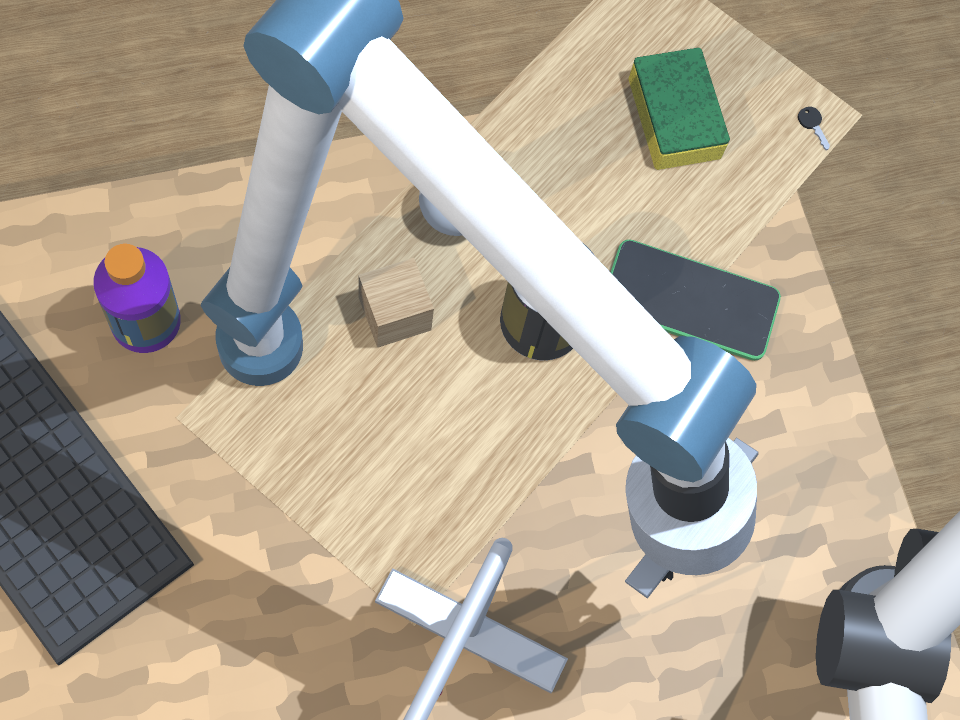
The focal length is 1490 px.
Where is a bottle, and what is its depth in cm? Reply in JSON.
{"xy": [137, 298], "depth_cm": 119.1}
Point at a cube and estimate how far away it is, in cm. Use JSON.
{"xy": [395, 302], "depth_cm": 125.8}
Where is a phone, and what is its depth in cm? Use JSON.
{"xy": [699, 298], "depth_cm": 132.6}
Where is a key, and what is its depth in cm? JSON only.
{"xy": [813, 123], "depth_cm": 140.3}
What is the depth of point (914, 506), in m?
2.195
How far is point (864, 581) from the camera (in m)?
1.220
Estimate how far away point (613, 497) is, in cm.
126.6
